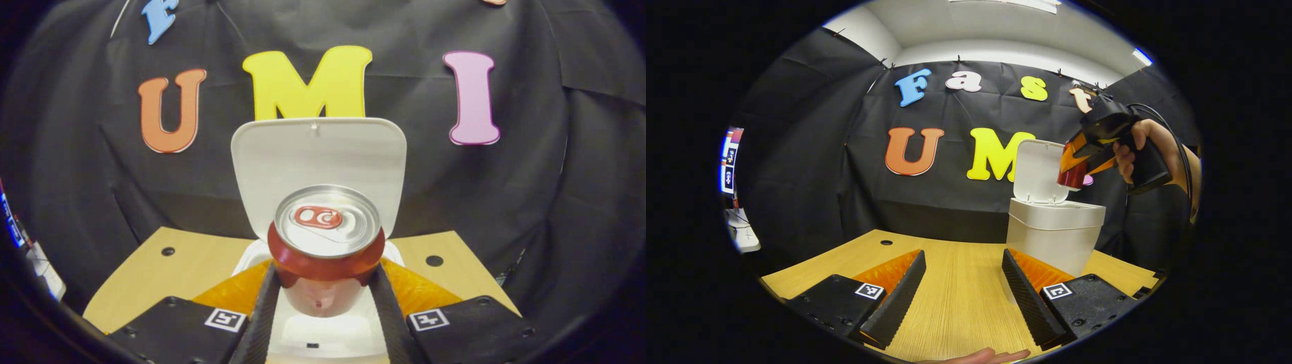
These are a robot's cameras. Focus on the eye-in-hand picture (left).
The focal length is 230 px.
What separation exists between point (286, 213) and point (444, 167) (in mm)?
588

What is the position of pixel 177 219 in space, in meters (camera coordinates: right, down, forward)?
(-0.563, 0.182, 0.725)

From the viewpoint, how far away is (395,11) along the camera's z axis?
41.9 cm

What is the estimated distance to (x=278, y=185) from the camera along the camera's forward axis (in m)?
0.25

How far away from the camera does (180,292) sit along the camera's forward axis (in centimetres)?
44.4

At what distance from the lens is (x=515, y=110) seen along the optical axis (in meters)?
0.46

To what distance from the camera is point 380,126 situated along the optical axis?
0.21 metres

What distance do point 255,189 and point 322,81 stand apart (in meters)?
0.41

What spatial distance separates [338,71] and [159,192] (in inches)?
30.53

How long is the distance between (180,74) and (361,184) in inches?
27.15

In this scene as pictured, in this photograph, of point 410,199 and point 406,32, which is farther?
point 410,199

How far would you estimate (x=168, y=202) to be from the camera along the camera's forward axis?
0.69 metres

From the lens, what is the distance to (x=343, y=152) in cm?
22.8

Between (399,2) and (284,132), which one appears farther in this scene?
(399,2)

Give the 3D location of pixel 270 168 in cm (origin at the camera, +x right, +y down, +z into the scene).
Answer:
(-5.8, -1.6, 24.2)

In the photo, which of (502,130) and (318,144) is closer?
(318,144)

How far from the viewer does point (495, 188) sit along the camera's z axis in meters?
0.58

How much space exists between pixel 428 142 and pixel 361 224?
0.53 metres

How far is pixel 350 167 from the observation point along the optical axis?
0.772 feet

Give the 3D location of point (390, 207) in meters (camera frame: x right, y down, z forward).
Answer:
(0.080, 0.035, 0.254)

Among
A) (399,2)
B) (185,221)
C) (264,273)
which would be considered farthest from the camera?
(185,221)

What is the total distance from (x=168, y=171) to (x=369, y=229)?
779 millimetres

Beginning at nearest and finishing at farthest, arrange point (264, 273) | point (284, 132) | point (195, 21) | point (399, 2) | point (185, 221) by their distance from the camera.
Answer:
1. point (264, 273)
2. point (284, 132)
3. point (399, 2)
4. point (195, 21)
5. point (185, 221)
